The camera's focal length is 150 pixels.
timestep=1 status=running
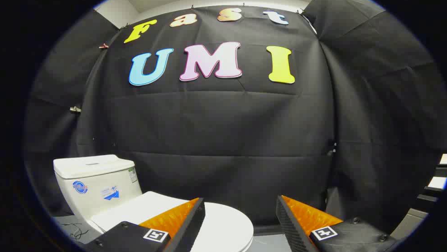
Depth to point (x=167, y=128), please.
Roughly 78.7 cm.
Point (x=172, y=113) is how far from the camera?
Roughly 80.0 cm from the viewpoint.
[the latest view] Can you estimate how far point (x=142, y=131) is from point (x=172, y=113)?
approx 22.4 cm
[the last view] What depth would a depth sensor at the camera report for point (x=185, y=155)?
I'd say 76.0 cm.
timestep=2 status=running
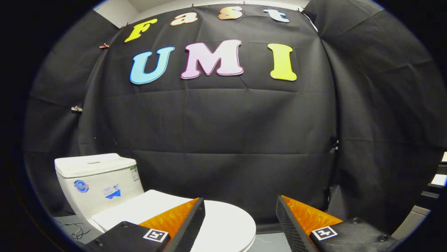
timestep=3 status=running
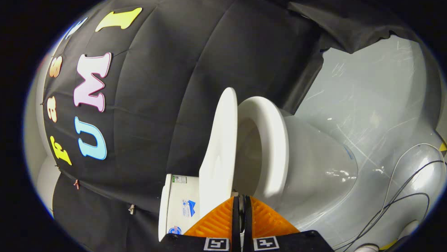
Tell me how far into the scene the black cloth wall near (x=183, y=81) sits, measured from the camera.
Looks like 64.5 cm.
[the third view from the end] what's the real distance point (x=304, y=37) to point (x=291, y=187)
My estimate is 123.0 cm.
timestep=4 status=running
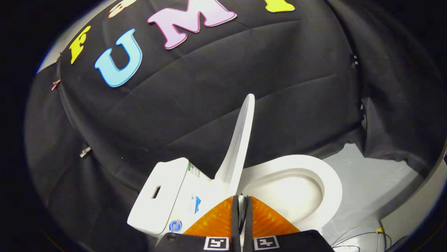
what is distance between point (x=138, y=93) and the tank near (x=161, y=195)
Roughly 57.4 cm in a straight line.
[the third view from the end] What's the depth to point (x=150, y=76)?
About 84.0 cm from the camera.
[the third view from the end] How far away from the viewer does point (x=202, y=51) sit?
The depth is 83.4 cm.
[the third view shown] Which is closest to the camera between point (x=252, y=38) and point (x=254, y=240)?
Closer: point (x=254, y=240)
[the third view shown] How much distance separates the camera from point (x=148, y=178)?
Estimated at 89.2 cm.
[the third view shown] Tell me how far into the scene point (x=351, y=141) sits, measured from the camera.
I'd say 39.2 cm.
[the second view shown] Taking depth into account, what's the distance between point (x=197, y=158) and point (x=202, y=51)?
Approximately 74.0 cm.
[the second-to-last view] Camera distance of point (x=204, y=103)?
Looks like 70.6 cm.
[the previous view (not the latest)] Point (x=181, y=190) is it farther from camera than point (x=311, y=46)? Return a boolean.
False
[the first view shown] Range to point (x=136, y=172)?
That's 75.0 cm.
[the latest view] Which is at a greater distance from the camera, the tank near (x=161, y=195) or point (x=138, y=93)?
Farther: point (x=138, y=93)
